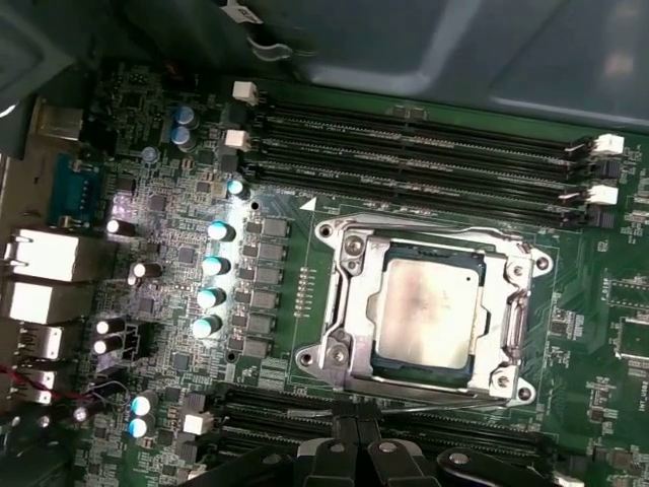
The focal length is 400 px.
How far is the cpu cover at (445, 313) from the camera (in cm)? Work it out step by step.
Real size ≈ 8.3 cm
Edges: (327, 297), (525, 325)
Apparent size = √((525 − 327)² + (325 − 297)²) = 200 px
Distance from the camera = focal length × real size / apparent size = 400 × 8.3 / 200 = 16.6 cm
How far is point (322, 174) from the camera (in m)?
0.175
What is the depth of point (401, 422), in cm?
16.8
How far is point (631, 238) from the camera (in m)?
0.172
